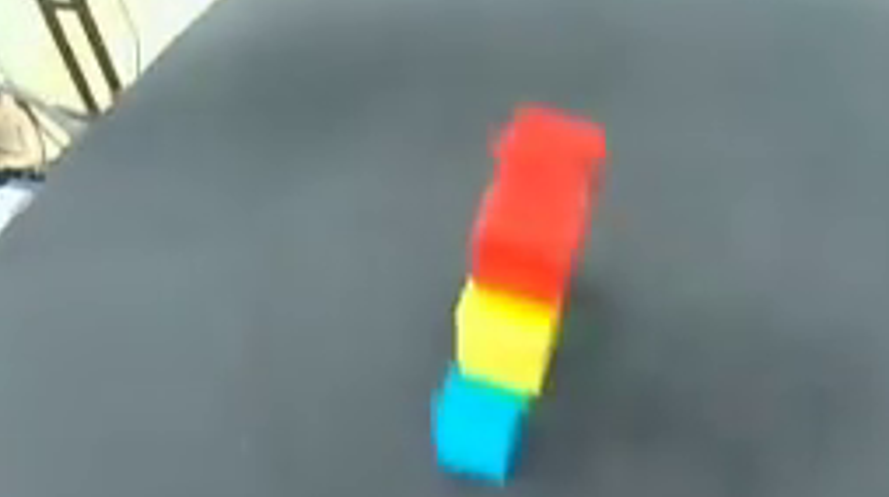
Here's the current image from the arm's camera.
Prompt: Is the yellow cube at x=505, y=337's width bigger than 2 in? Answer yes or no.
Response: No

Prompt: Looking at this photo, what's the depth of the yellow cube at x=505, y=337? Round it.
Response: 25 cm, roughly.

